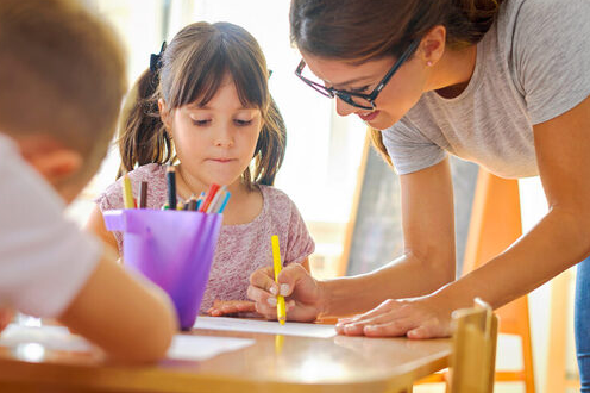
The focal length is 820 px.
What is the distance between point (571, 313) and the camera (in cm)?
275

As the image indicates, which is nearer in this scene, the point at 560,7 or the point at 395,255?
the point at 560,7

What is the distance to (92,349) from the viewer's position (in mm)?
683

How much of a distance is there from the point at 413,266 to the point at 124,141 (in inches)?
22.8

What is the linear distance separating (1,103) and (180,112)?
0.82m

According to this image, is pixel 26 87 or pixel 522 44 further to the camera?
pixel 522 44

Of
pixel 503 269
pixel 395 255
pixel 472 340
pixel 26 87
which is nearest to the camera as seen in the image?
pixel 26 87

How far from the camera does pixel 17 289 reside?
49 cm

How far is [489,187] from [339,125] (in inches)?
40.8

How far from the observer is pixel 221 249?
4.50ft

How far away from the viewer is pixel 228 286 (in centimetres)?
135

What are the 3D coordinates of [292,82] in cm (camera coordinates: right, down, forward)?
(-1, -47, 336)

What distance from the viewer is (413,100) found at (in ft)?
4.01

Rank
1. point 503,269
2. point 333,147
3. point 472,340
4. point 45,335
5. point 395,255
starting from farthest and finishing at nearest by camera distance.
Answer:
point 333,147, point 395,255, point 503,269, point 45,335, point 472,340

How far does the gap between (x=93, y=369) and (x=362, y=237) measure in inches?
83.9

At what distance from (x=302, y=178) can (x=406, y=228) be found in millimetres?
1960

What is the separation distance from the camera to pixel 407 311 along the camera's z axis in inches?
40.1

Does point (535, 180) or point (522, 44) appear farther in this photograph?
point (535, 180)

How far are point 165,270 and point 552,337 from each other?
1872mm

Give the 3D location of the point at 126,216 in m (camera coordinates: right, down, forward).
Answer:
(-0.19, 0.02, 0.90)

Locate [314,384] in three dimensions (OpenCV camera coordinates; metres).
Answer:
(0.01, 0.12, 0.55)

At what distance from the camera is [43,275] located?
495 mm

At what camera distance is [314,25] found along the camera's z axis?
3.70 ft
